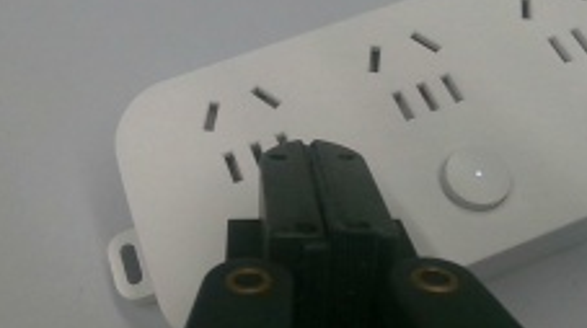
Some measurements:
| width of the round button near x=474, y=176 | 0.6 in |
